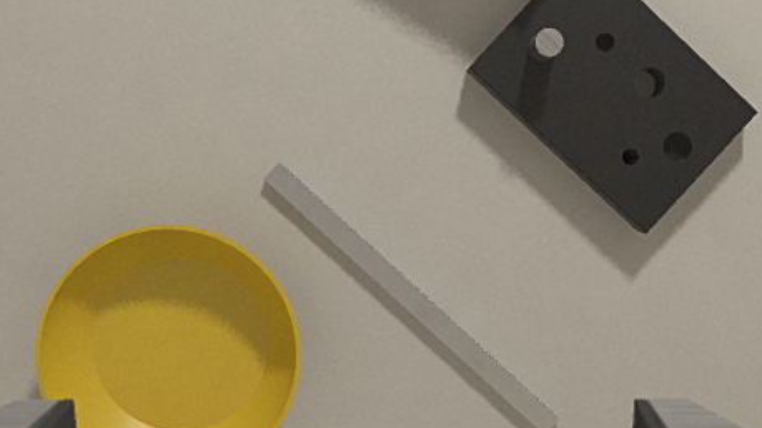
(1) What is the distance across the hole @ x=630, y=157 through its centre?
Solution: ~0.6 centimetres
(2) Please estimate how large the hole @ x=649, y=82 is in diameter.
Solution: ~1.1 centimetres
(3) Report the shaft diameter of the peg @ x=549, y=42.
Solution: ~1.0 centimetres
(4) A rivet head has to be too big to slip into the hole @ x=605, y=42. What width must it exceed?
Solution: ~0.7 centimetres
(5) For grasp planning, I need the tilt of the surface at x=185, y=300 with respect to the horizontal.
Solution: ~0°
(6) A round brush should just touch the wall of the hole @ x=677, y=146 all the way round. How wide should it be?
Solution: ~1.1 centimetres
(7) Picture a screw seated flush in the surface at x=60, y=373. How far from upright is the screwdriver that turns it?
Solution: ~56°
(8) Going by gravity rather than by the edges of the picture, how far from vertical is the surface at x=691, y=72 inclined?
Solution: ~90°
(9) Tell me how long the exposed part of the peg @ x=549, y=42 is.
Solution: ~1.6 centimetres
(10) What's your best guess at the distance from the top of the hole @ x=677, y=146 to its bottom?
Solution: ~0.5 centimetres
